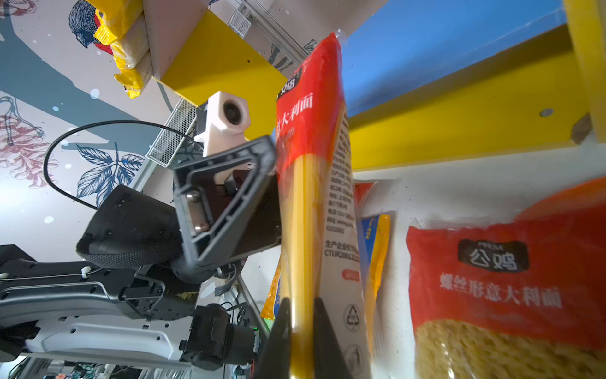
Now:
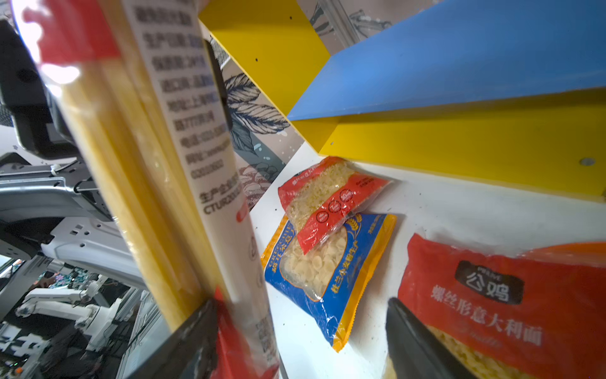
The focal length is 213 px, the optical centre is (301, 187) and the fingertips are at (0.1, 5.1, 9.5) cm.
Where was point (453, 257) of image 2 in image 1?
[451, 239]
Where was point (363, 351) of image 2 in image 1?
[391, 368]
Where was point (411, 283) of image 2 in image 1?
[418, 278]
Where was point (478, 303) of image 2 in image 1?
[489, 279]
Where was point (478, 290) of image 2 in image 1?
[484, 266]
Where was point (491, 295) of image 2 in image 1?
[499, 267]
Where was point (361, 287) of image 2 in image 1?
[372, 298]
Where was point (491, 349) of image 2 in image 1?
[515, 326]
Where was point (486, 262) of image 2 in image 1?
[485, 235]
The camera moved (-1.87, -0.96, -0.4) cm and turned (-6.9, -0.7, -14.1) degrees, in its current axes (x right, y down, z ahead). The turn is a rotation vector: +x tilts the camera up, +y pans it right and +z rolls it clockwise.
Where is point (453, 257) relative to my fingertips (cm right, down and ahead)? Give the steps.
In image 1: (451, 239)
Lens distortion: small, but non-square pixels can throw off triangulation
Depth ≈ 22.5 cm
Right of the camera ≈ 16.1 cm
Down from the camera ≈ 6.9 cm
From the fingertips = (right, down, depth) − fingertips = (16.1, 6.9, 22.5) − (0.1, 5.1, 9.5) = (16.0, 1.8, 13.0) cm
Between the fingers? no
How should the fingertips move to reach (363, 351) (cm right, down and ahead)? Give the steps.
In image 1: (391, 368)
Lens distortion: small, but non-square pixels can throw off triangulation
Depth ≈ 26.7 cm
Right of the camera ≈ 7.8 cm
Down from the camera ≈ 19.2 cm
From the fingertips = (right, down, depth) − fingertips = (7.8, 19.2, 26.7) − (0.1, 5.1, 9.5) = (7.7, 14.1, 17.2) cm
Between the fingers? no
